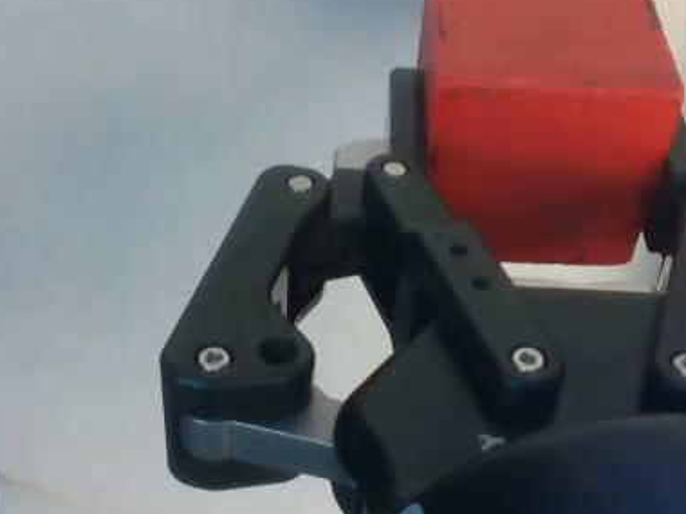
How much distance separates the camera from pixel (103,157) (centimeters)?
37.6
Seen from the camera, which is farther off, pixel (186,9) or pixel (459,242)?
pixel (186,9)
Which is closer to the camera if you compare pixel (634,45) and pixel (334,347)?
pixel (634,45)
I want to know how far pixel (53,307) is from the camera. In centimeters, please.
43.0
